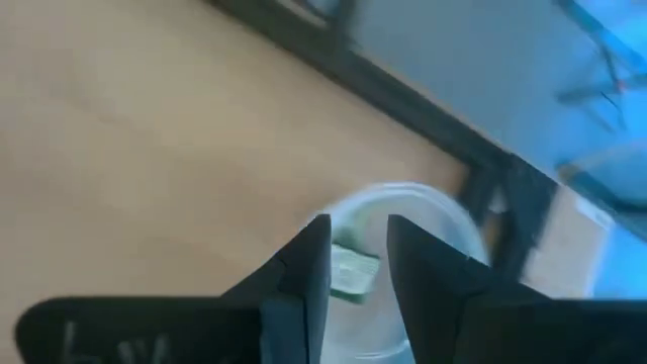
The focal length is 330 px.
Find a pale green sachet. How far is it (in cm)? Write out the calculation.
Pixel: (353, 273)
Endpoints: (340, 297), (357, 251)
Size in pixels = √((357 − 340)² + (297 − 251)²) = 49 px
True size ≈ 3.5 cm
Distance from the camera = focal length × true size / size in pixels = 330 × 3.5 / 49 = 23.6 cm
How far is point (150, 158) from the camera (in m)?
0.209
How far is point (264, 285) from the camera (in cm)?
6.1
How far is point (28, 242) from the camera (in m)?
0.189
